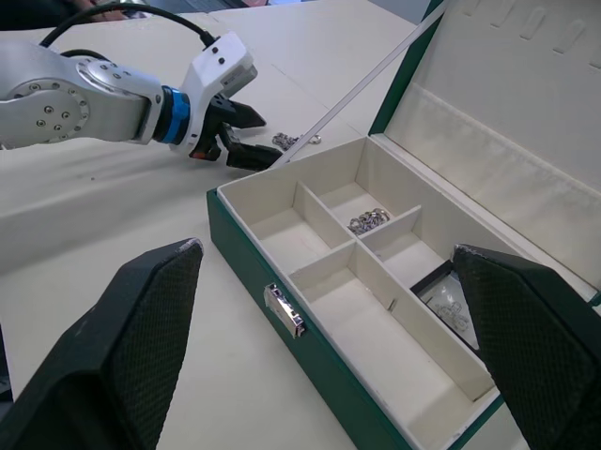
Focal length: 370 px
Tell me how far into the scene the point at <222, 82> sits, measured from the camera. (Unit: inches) 12.3 in.
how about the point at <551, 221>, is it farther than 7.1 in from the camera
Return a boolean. True
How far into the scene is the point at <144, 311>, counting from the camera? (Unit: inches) 2.6 in.
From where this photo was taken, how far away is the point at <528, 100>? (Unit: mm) 270 mm.
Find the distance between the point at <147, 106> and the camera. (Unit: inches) 11.9 in.
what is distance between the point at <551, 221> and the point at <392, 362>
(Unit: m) 0.160 m.
